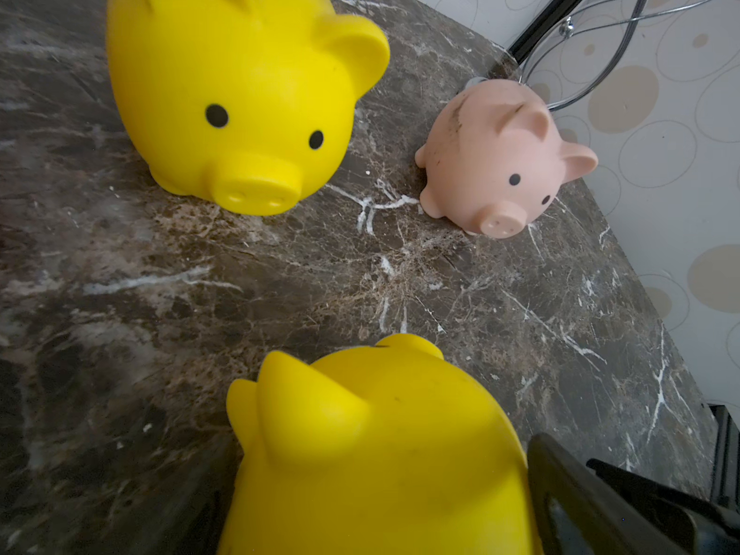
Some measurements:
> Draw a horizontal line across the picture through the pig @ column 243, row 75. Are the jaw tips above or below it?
below
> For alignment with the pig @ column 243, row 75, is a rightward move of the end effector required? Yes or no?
no
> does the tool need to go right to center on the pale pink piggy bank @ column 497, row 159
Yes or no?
yes
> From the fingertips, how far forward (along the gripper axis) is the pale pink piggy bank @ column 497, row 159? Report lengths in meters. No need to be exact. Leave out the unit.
0.16
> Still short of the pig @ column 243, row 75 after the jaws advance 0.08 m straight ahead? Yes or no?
no
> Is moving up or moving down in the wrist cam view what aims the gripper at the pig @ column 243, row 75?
up
